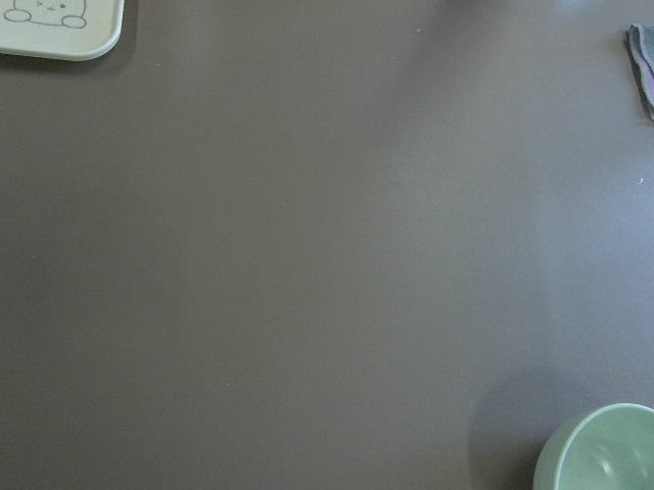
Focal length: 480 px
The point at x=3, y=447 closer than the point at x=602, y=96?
Yes
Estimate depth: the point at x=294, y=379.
Approx. 13.5 inches
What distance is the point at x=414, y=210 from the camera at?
Approx. 15.8 inches
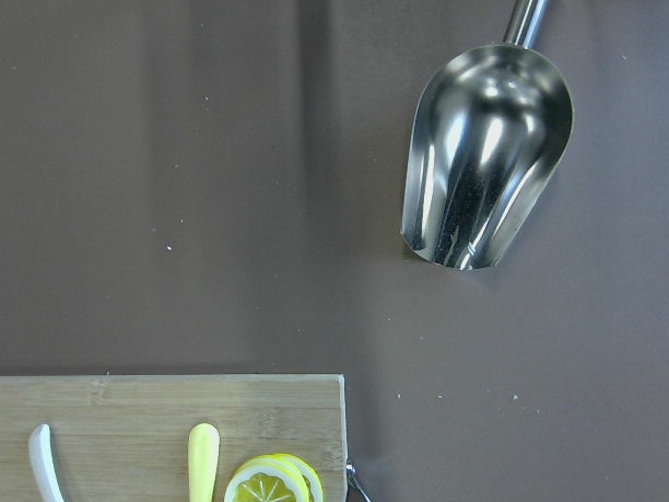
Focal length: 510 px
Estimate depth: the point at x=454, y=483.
Approx. 14.2 inches
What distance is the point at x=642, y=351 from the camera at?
Approx. 13.5 inches
